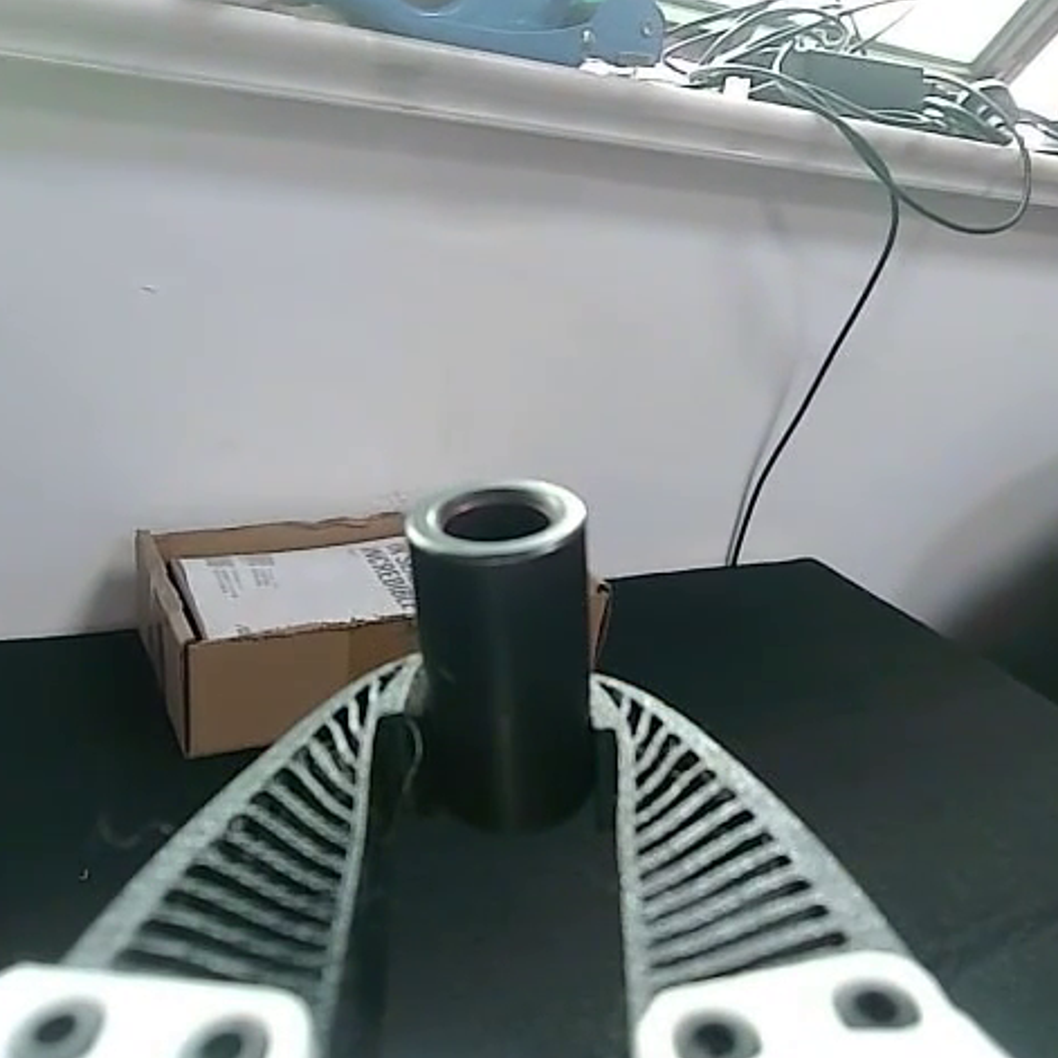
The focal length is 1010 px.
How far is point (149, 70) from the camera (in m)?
0.387
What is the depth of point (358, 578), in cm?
44.1
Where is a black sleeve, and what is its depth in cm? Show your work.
Pixel: (497, 641)
Endpoints: (495, 487), (507, 830)
Span in the image = √((507 − 495)² + (830 − 487)²) = 343 px
True span ≈ 4.2 cm
Depth = focal length × true span / span in the image = 1010 × 4.2 / 343 = 12.4 cm
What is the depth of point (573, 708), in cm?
12.1
